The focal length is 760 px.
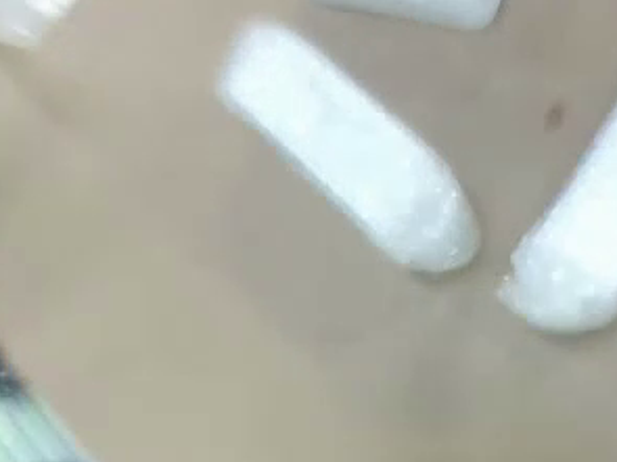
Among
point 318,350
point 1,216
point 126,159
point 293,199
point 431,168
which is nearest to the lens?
point 431,168

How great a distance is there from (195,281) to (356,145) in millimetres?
162

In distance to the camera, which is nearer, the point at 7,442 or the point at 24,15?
the point at 24,15

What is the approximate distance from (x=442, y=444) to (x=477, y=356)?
54 mm

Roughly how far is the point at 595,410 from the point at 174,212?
29.7 centimetres

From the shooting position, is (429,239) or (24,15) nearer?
(429,239)

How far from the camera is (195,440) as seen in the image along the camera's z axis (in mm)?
465

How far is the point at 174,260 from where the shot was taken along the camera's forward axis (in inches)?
19.65

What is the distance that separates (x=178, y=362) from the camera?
0.48m

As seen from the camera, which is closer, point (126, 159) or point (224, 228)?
point (224, 228)

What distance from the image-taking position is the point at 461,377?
1.362 ft

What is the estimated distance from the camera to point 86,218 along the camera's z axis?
1.753 feet

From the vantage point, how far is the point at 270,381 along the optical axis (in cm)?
45.5

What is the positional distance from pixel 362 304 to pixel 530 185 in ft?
0.40

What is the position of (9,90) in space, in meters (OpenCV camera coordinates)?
(-0.250, -0.121, 0.596)

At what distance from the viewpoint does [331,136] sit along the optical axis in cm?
39.2

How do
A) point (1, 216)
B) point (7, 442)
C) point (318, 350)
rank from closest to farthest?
point (318, 350) → point (1, 216) → point (7, 442)

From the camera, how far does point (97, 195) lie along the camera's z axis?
0.54m

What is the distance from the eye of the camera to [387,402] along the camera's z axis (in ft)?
1.40

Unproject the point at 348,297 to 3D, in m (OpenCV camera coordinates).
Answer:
(0.023, 0.040, 0.450)

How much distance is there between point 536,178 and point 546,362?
0.11 metres

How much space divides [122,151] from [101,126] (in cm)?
3.2

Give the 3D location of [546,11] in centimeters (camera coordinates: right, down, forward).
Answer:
(14.5, -14.2, 44.9)
